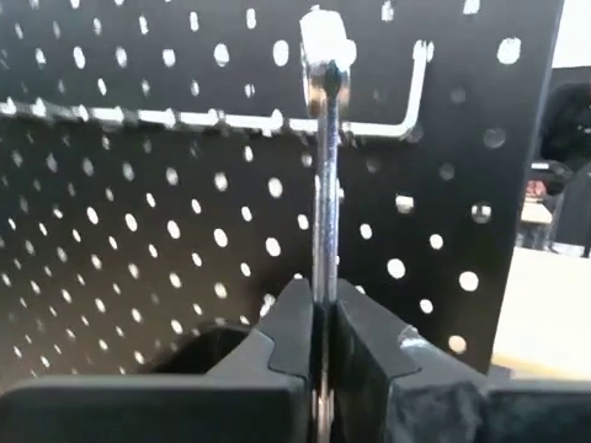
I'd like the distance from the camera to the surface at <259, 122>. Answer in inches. 6.0 inches.
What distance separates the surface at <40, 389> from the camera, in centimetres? 3.4 centimetres.
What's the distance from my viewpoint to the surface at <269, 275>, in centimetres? 16.9 centimetres.
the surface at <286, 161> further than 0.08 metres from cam Yes.
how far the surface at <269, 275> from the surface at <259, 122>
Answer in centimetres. 6.3 centimetres.
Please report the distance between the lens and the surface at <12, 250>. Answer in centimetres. 22.5 centimetres.
